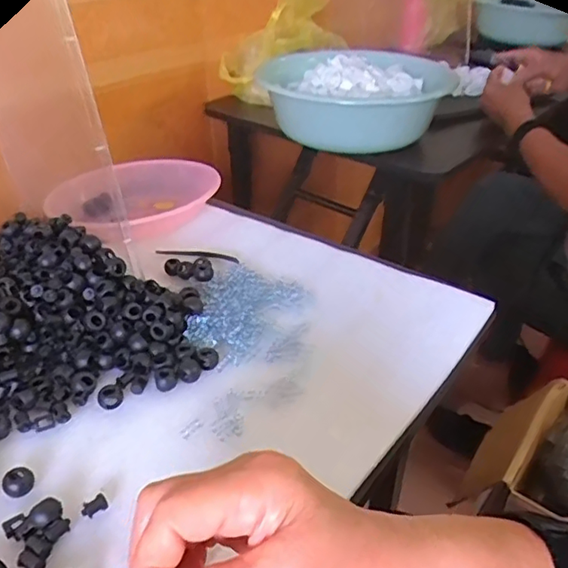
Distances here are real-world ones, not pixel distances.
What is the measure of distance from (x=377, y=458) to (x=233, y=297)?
0.19m

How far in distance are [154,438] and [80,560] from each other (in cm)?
8.8

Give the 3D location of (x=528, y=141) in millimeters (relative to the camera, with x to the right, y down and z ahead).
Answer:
(361, -211, 823)

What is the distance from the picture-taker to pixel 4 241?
0.51 m

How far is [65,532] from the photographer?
32.0 centimetres

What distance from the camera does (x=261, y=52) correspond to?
91.4 cm

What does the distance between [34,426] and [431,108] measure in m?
0.61

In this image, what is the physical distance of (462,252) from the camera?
4.550 feet

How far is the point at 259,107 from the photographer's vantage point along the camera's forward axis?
3.296ft

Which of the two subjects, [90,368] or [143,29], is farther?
[143,29]

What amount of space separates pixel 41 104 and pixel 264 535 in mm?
344

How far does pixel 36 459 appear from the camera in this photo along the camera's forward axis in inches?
14.28

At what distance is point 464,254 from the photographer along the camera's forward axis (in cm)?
138.9

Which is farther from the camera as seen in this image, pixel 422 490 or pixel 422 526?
pixel 422 490

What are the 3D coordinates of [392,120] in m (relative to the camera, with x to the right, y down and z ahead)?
(0.144, -0.218, 0.740)

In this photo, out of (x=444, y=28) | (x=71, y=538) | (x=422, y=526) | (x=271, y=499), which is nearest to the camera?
(x=271, y=499)

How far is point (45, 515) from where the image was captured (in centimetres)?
31.9

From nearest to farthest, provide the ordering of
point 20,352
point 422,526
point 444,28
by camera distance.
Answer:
point 422,526 → point 20,352 → point 444,28

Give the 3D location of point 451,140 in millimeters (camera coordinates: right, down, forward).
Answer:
(275, -235, 914)

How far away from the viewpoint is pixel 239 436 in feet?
1.25

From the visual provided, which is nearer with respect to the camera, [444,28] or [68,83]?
[68,83]

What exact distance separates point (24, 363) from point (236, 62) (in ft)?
2.32

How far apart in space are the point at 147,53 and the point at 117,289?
69.8 cm
